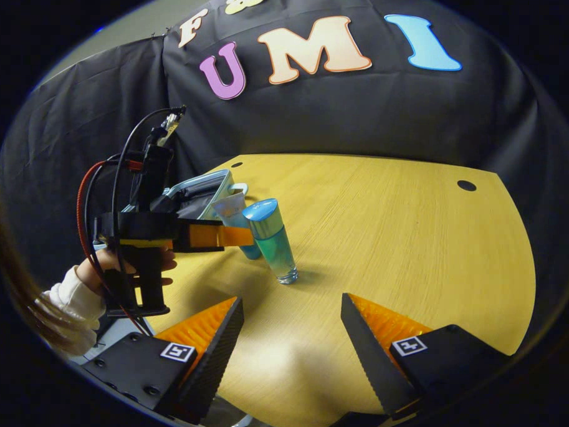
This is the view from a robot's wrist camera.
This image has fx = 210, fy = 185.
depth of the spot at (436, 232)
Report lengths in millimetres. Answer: 289 mm
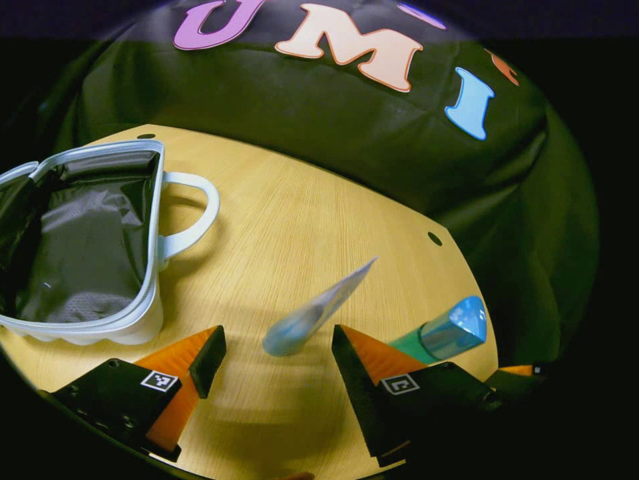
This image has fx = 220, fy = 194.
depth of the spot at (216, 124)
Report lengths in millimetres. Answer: 447 mm
